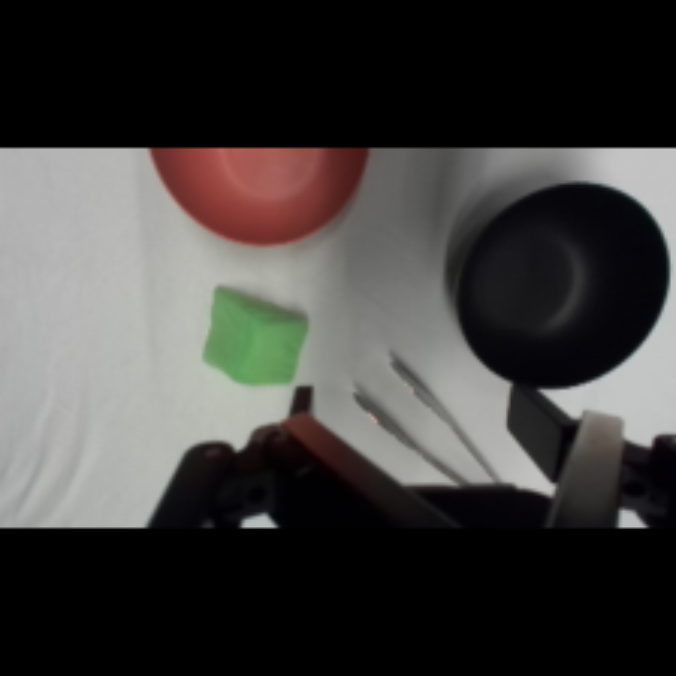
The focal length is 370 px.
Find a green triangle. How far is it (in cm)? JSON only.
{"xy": [255, 336], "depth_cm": 33.6}
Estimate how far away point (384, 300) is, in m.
0.379
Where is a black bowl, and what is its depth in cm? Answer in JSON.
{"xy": [562, 285], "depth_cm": 36.6}
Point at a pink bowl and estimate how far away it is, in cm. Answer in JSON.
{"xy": [261, 188], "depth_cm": 33.9}
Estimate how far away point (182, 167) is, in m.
0.307
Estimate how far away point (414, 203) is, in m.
0.353
